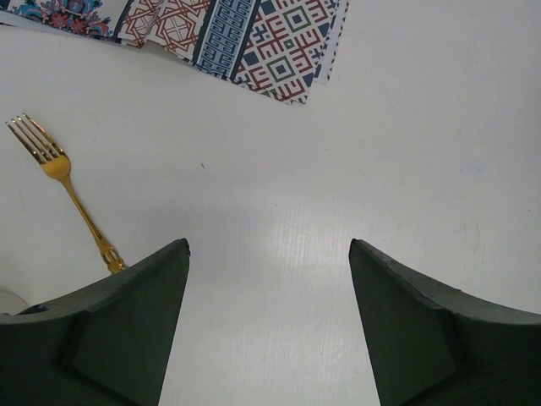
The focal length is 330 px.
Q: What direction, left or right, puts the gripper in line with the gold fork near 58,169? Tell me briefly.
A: Relative to the gripper, the gold fork near 58,169 is on the left.
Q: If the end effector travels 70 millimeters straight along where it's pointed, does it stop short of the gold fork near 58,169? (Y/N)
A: Y
